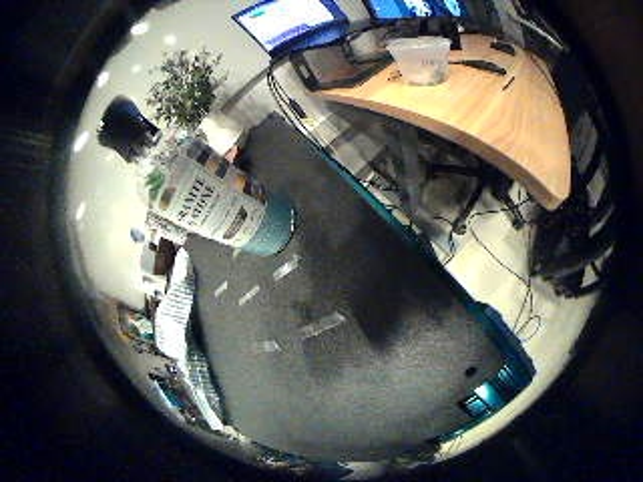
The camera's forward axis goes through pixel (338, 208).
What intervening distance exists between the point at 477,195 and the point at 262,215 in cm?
90.8

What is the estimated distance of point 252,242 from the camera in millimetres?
121

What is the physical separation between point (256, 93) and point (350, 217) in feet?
2.227

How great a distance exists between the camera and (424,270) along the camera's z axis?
90 mm

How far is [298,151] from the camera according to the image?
238 millimetres

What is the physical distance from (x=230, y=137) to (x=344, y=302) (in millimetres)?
517

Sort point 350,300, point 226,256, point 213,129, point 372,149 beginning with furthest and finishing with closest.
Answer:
point 372,149 → point 213,129 → point 226,256 → point 350,300

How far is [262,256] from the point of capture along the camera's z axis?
0.534 feet

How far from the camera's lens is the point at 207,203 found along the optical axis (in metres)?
0.083

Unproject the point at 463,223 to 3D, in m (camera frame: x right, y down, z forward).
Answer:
(0.669, 0.112, 0.688)

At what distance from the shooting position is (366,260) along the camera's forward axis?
0.112 m

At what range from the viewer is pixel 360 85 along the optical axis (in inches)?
11.91

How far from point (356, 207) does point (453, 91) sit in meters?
0.257

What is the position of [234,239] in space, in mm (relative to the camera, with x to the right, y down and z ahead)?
(-91, 31, 109)

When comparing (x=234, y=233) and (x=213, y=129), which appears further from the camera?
(x=213, y=129)

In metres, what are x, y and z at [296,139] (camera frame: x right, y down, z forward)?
(-0.085, -0.120, 0.263)

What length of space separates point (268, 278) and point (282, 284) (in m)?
0.023

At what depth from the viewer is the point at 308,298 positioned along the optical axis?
0.381 ft

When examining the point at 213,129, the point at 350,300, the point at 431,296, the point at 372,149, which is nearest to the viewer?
the point at 431,296

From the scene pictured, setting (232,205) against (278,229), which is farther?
(278,229)

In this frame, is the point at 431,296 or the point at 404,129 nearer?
the point at 431,296

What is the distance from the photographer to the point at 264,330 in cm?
11.5

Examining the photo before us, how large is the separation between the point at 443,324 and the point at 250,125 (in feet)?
2.600
